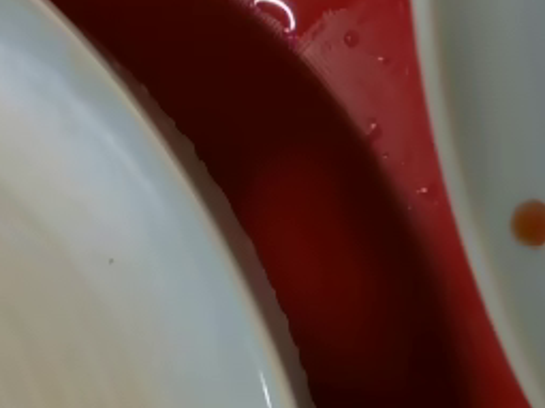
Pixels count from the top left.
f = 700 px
From where this photo was taken, how far away is the surface at (488, 396)? Use centimetres. Leave out the unit.
Answer:
8.3
camera to the surface at (182, 253) distance pls
Use centimetres. Leave out the unit.
Answer:
9.6
Compute the depth of the surface at (428, 362) in camera coordinates. Use centimetres. Leave out the unit.
Answer:
8.6
Estimate the distance from the camera to the surface at (244, 312). Use centimetres. Leave out the unit.
Answer:
9.3
For this image, determine the depth of the surface at (281, 97). Use centimetres. Leave out the unit.
Answer:
8.9
